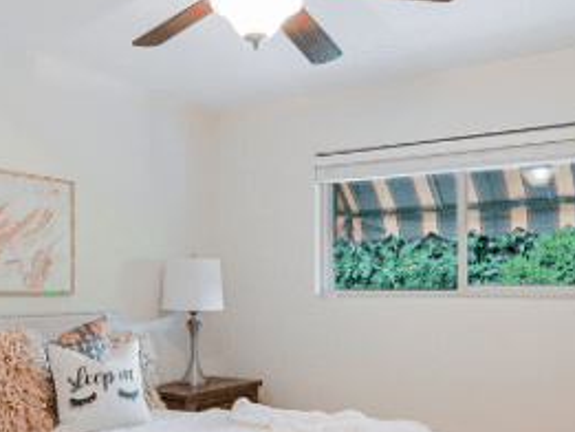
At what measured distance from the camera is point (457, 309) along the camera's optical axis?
385cm

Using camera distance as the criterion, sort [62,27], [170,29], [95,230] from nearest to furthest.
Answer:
1. [170,29]
2. [62,27]
3. [95,230]

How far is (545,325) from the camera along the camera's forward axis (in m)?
3.60

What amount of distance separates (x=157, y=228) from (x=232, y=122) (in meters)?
0.92

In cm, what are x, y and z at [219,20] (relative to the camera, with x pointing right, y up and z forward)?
(-31, 85, 326)

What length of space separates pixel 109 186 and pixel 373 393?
1922mm

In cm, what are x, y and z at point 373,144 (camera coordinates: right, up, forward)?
(49, 40, 423)

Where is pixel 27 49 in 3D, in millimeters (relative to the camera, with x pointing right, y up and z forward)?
(-1302, 820, 3648)

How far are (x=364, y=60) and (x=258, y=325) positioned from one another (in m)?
1.76

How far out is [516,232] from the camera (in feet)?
12.8

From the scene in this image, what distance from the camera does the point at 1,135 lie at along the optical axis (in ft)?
11.5

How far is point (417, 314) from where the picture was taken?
3973 millimetres

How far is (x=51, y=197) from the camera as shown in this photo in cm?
368

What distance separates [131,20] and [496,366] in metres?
2.46

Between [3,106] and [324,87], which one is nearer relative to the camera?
[3,106]

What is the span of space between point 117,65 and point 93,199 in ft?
2.39

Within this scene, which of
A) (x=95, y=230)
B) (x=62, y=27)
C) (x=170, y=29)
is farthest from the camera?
(x=95, y=230)

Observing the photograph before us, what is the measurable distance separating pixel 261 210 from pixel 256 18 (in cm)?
242

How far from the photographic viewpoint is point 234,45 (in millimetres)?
3551

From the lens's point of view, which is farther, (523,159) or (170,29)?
(523,159)

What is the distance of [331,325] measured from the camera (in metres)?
4.26

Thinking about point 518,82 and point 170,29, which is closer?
point 170,29

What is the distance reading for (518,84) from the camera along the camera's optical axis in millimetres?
3791
